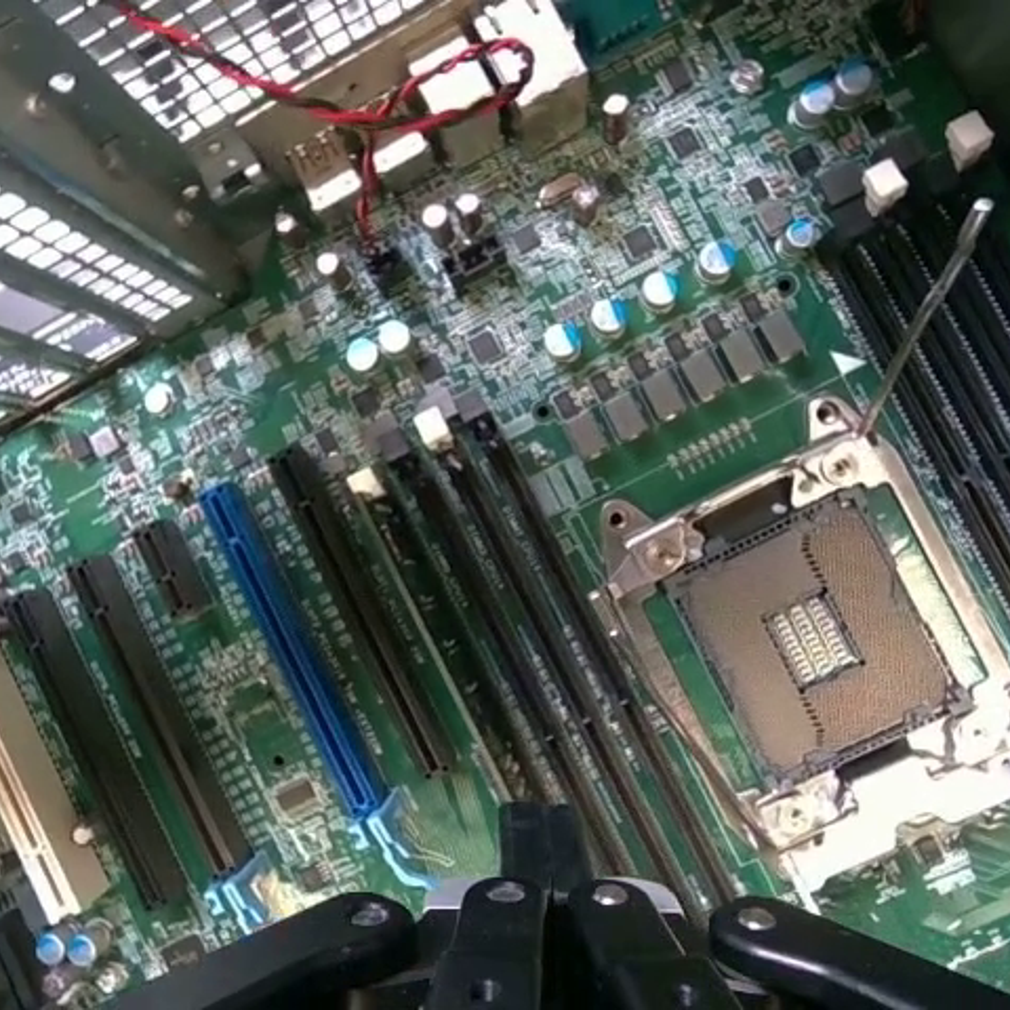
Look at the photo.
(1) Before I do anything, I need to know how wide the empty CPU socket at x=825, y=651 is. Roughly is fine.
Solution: About 5 centimeters across.
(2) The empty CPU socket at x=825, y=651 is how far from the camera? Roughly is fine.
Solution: That's 20 centimeters.
